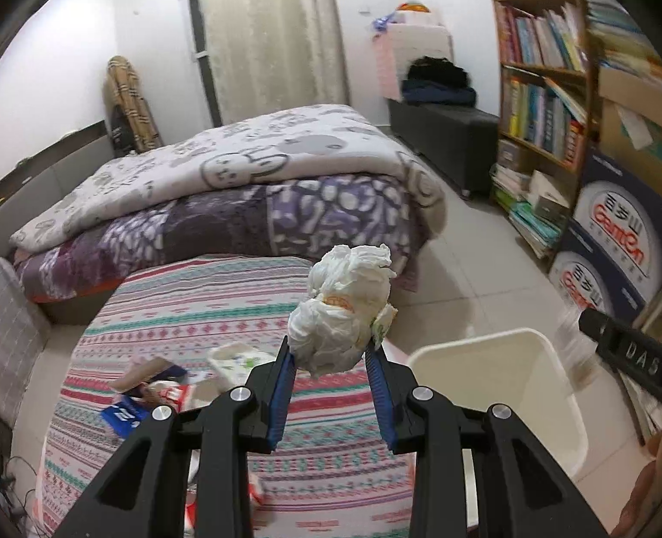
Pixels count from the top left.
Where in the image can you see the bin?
[479, 343]
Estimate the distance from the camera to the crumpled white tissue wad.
9.3 cm
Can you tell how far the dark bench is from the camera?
105.5 cm
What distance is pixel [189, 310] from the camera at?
38.5 cm
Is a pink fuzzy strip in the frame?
no
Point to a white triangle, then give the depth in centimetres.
The camera can't see the white triangle from here.
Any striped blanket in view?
yes
